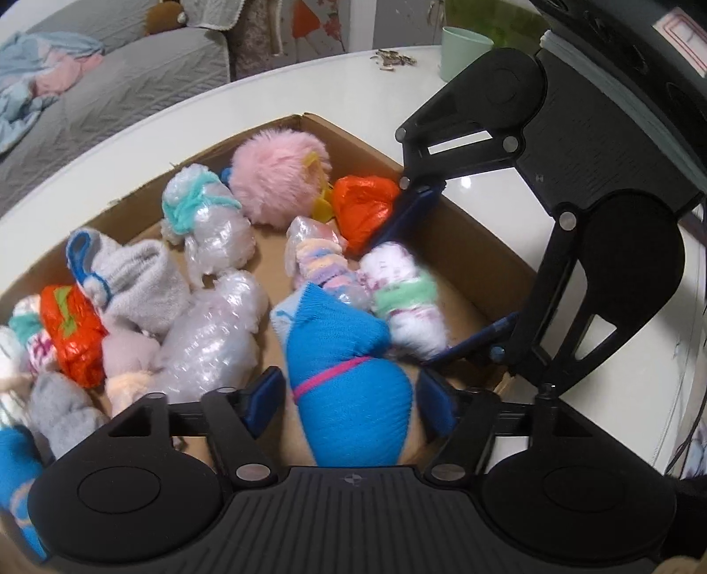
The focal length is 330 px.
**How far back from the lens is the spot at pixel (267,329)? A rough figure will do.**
19 cm.

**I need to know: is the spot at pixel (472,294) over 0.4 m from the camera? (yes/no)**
No.

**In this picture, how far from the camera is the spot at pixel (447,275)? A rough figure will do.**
21 cm.

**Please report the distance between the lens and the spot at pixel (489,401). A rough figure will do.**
10 cm.

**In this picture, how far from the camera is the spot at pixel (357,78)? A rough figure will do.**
39 cm.

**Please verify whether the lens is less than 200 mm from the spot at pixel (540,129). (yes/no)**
Yes.

